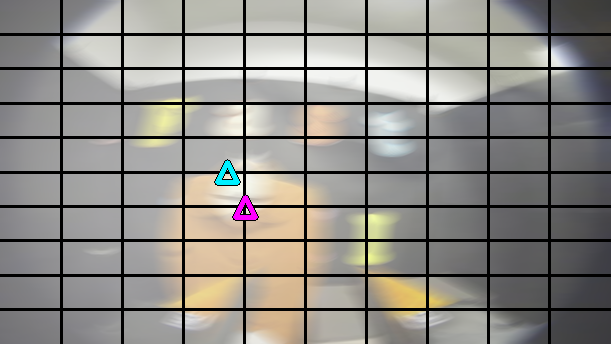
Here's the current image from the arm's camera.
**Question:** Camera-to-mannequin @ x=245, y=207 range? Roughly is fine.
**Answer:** around 20 inches

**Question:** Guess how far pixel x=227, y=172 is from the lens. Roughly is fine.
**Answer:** around 21 inches

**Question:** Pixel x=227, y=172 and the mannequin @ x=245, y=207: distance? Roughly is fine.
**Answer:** around 5 inches

